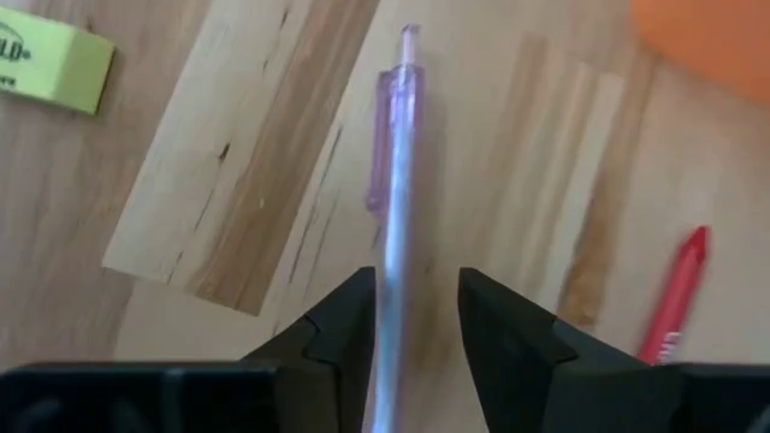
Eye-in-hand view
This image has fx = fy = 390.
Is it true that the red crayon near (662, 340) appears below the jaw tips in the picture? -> Yep.
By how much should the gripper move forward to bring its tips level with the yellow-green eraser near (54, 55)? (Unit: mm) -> About 12 mm.
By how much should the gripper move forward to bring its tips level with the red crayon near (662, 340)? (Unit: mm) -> About 12 mm.
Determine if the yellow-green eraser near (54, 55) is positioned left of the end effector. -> yep
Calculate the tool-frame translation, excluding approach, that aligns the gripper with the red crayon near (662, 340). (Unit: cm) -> 8.2 cm right; 2.7 cm down.
